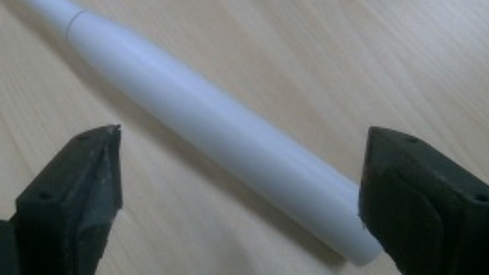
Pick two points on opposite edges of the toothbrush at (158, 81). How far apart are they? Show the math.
Actual span ≈ 2.3 cm
Edges: (141, 105), (175, 59)
Span in pixels = √((175 - 141)² + (105 - 59)²) = 57 px
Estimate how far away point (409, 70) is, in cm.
20.7
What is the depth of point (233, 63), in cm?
19.1
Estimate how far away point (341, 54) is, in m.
0.20
